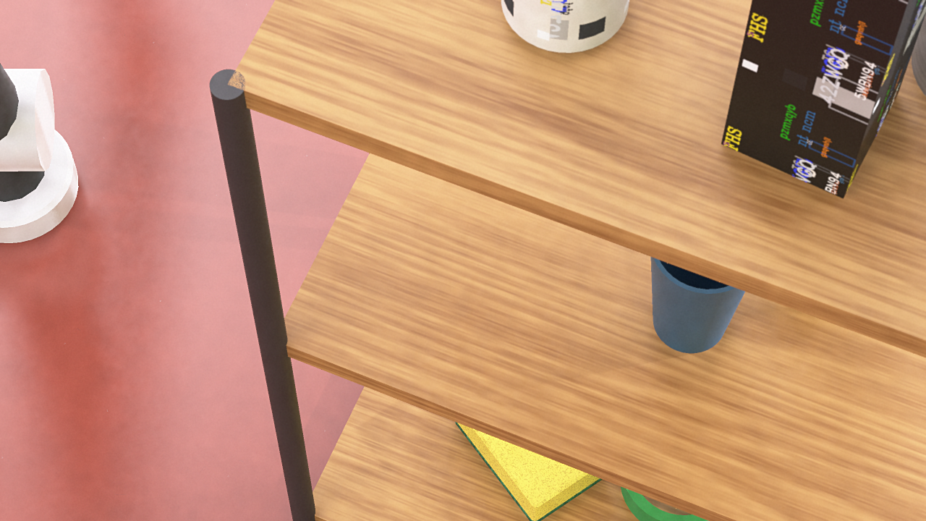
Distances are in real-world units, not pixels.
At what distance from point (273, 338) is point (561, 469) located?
35.4cm

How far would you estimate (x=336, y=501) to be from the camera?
1.647 metres

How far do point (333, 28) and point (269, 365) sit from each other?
0.337 meters

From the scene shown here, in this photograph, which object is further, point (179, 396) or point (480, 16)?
point (179, 396)

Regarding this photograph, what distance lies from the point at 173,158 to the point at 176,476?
0.970ft

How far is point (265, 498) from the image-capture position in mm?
1667

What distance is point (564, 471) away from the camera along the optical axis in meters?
1.619

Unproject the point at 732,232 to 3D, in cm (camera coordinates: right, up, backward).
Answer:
(13.6, 1.4, -105.8)

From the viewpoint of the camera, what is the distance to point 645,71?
110.4cm

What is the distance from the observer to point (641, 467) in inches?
52.37

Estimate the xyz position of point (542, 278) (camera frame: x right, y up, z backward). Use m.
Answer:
(0.053, -0.012, -1.393)

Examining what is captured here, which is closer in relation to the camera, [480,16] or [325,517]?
[480,16]

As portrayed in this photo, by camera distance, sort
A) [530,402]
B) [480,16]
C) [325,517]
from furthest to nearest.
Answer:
1. [325,517]
2. [530,402]
3. [480,16]

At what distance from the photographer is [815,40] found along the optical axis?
0.970m

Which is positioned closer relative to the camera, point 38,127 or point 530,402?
point 530,402

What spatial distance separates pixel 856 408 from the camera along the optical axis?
1.350 m

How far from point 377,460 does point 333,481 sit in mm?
38

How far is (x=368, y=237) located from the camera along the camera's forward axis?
1407 millimetres

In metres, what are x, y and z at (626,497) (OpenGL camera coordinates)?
(0.128, -0.185, -1.639)

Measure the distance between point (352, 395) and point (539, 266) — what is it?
0.358 m

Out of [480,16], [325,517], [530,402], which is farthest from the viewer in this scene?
[325,517]

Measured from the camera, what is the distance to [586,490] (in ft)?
5.417

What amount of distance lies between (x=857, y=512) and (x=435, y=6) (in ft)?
1.441
